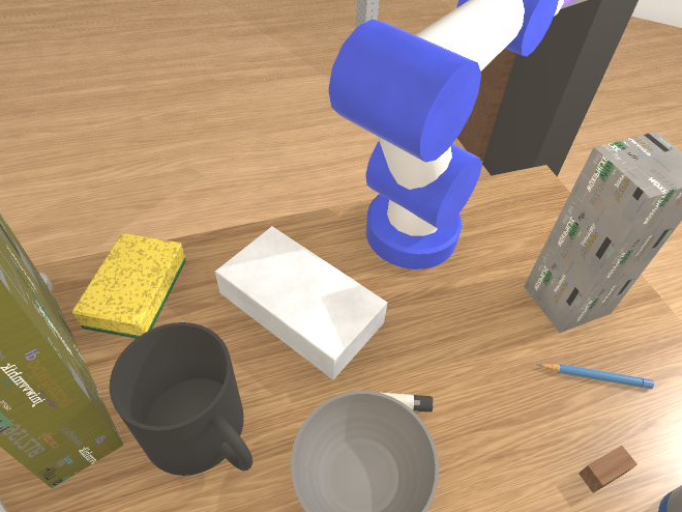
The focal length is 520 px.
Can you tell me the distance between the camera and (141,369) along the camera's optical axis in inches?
17.46

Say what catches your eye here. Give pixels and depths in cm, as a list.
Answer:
- block [608, 468]: 44.4 cm
- box [613, 227]: 44.2 cm
- bowl [364, 467]: 45.6 cm
- mug [177, 392]: 49.4 cm

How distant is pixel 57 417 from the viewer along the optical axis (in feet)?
1.263

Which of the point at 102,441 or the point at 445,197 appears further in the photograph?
the point at 445,197

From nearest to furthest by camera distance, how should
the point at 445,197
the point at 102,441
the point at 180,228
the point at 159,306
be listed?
the point at 102,441 < the point at 445,197 < the point at 159,306 < the point at 180,228

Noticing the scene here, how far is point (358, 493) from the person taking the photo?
442 mm

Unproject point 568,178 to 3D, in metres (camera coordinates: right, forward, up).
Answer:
(0.740, 1.665, 0.252)

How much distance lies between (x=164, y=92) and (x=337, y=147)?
69.2 centimetres

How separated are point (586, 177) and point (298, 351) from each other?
315mm

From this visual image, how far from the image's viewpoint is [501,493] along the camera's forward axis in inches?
17.70

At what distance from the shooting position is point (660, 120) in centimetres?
189.6

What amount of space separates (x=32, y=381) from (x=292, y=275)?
0.253m

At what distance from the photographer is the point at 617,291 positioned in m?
0.528

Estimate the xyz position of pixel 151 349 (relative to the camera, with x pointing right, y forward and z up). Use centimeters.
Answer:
(-15.7, 44.1, -7.7)

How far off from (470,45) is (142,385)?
414mm

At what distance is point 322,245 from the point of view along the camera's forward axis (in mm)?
621

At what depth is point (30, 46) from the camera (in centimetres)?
205.0

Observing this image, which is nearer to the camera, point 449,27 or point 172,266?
point 449,27
